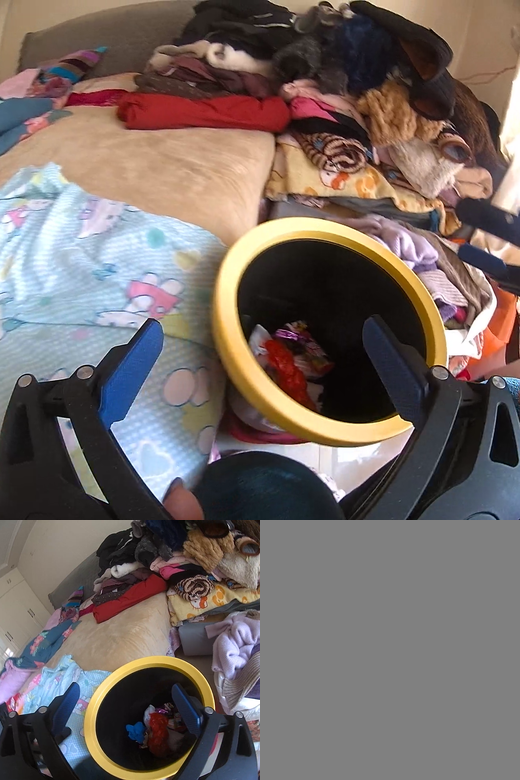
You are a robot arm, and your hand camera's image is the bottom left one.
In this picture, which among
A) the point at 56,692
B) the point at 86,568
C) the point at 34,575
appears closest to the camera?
the point at 56,692

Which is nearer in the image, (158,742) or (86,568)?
(158,742)

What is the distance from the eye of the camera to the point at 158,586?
630mm

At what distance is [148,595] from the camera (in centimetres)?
64.8

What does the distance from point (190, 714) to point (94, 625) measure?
0.830 m

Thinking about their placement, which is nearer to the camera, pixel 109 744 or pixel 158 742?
pixel 109 744

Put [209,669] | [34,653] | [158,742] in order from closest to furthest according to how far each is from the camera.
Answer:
[158,742], [209,669], [34,653]

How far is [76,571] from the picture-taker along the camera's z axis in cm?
131.3

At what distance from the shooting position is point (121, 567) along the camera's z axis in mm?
677

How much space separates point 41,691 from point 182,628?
817 millimetres

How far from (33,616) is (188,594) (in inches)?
123.65

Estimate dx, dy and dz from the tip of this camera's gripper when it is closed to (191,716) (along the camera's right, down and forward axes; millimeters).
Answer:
(49, 10, -57)

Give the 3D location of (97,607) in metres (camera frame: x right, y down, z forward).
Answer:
(-0.214, -0.286, 0.762)

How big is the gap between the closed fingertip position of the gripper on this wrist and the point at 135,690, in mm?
211

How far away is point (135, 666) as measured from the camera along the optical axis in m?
0.300

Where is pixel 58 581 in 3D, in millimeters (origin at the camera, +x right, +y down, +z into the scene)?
(-1311, -1287, 1717)

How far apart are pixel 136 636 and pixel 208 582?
44.3 cm

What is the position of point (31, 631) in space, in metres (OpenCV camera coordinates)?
(-2.298, -0.441, 2.182)

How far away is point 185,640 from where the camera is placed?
0.652 meters

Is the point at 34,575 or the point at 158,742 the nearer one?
the point at 158,742

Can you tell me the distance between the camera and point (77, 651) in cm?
64.4

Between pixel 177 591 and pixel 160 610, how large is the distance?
14.9cm

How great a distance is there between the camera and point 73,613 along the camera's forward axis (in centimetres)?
121.5

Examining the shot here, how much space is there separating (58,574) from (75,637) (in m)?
1.688

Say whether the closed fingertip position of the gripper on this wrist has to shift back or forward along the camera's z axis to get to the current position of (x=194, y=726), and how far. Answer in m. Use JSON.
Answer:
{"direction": "back", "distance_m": 0.063}

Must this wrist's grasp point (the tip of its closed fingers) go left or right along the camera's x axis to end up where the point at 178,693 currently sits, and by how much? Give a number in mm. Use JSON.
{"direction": "right", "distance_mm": 47}

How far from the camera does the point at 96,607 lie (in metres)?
0.763
